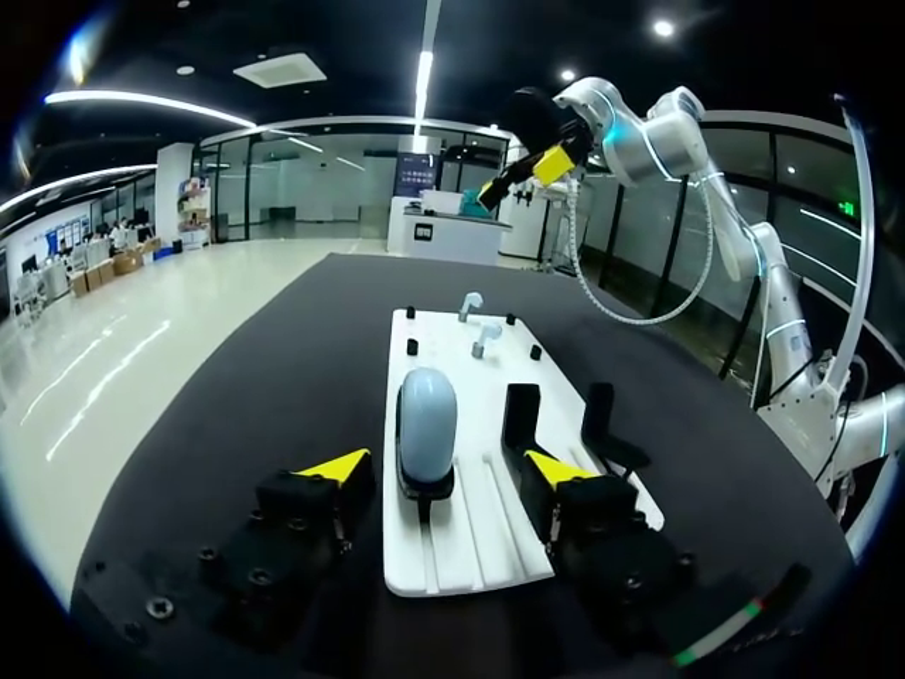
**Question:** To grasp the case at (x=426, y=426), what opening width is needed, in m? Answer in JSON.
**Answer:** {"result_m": 0.024}

